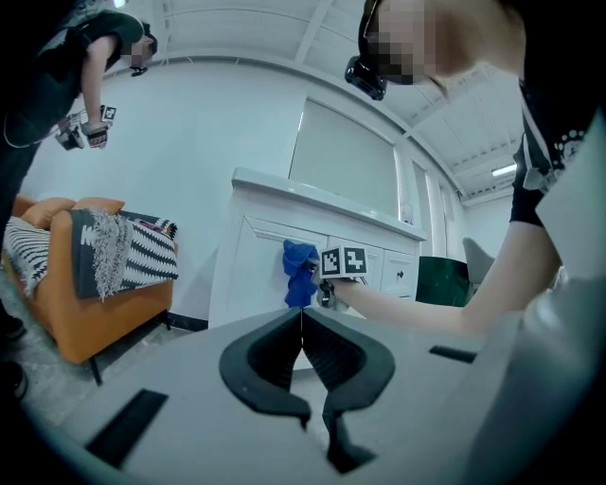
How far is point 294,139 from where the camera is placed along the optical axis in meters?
1.112

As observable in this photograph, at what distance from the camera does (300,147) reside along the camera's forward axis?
124.7 cm

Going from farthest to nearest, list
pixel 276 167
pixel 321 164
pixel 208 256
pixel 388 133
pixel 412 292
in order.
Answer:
pixel 388 133, pixel 321 164, pixel 276 167, pixel 208 256, pixel 412 292

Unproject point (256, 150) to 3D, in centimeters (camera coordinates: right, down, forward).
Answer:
(-34.9, -68.7, 96.9)

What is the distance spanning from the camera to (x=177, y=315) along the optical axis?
65.6 cm

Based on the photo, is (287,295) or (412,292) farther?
(412,292)

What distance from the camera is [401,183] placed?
5.658 feet

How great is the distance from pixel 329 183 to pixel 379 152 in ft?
3.708

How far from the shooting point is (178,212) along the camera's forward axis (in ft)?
2.403

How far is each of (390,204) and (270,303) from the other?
1.845 metres

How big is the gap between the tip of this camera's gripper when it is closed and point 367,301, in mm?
189

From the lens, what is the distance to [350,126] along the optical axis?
5.094 ft

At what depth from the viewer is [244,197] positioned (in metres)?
0.406

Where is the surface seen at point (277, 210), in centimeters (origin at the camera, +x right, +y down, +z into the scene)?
(-7.4, -9.0, 44.0)

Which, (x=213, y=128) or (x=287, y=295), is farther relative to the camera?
(x=213, y=128)

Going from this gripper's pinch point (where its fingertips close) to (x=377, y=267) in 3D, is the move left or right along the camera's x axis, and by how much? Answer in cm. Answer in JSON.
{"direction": "right", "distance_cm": 31.6}

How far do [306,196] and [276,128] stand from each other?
3.485 feet

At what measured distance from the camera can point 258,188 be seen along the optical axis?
0.407 metres

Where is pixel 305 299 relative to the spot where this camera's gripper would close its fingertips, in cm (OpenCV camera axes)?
(0.3, 13.1, 30.4)

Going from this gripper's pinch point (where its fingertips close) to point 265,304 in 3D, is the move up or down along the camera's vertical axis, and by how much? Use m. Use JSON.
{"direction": "down", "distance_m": 0.142}

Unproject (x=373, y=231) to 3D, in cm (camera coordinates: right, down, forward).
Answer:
(30.8, -3.3, 57.4)

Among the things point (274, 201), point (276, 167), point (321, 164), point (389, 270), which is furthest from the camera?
point (321, 164)

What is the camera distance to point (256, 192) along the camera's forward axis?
1.379 ft

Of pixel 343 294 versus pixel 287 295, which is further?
pixel 287 295

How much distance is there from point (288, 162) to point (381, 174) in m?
1.289

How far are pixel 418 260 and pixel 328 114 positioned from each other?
1892 mm

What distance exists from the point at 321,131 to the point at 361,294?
1724 millimetres
